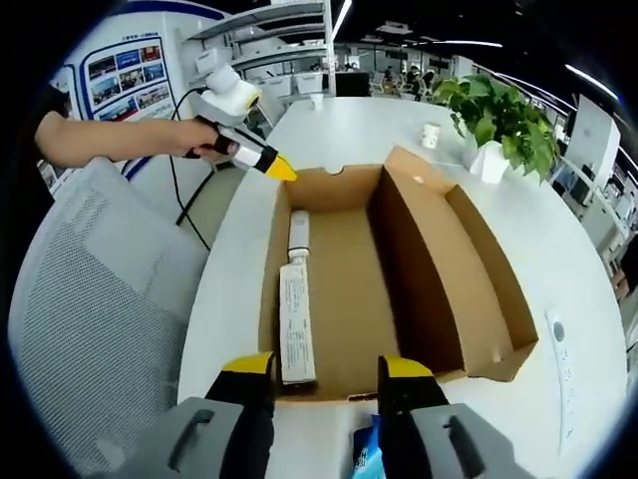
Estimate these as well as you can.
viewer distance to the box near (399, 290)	25 cm.
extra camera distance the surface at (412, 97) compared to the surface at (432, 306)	357 cm.
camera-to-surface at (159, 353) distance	20 cm.
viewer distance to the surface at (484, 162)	40 cm.
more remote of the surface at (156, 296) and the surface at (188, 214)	The surface at (188, 214).
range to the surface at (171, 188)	147 cm.
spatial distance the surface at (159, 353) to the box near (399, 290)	34 cm.
